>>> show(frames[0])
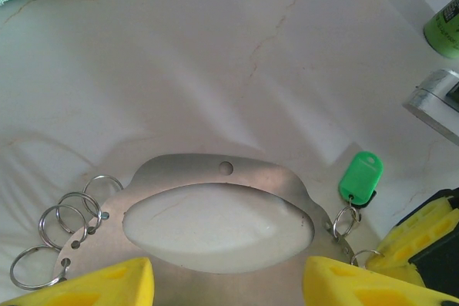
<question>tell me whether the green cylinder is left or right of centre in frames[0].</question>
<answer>Right</answer>
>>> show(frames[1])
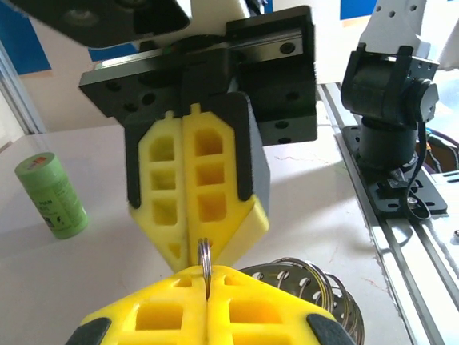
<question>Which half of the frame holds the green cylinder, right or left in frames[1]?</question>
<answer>Left</answer>
